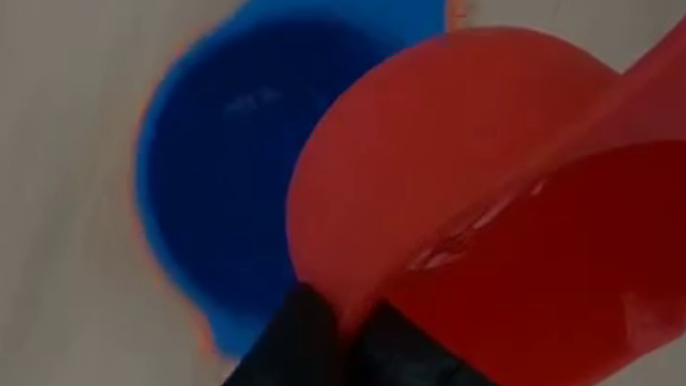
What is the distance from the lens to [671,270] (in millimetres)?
120

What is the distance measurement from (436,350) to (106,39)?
0.141m

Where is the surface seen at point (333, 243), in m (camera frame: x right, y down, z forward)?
(-0.002, 0.008, 0.097)

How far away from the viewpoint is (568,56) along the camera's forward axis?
105 mm

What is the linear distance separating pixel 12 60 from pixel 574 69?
146 millimetres

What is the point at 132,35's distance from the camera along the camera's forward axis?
17.8 centimetres

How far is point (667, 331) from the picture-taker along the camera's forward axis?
4.81 inches

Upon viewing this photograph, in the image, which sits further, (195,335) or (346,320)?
(195,335)

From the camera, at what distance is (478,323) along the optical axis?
0.417ft

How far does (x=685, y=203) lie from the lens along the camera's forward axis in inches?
4.42

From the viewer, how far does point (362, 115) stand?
0.339ft

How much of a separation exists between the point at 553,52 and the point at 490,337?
2.22 inches

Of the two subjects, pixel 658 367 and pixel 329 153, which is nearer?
pixel 329 153

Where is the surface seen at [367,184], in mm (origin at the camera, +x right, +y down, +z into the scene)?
(4, -1, 95)

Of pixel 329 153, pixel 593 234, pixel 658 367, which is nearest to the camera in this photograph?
pixel 329 153

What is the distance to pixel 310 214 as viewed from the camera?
10.4 cm

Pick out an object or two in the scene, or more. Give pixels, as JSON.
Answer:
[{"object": "blue plastic cup", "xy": [226, 178]}]
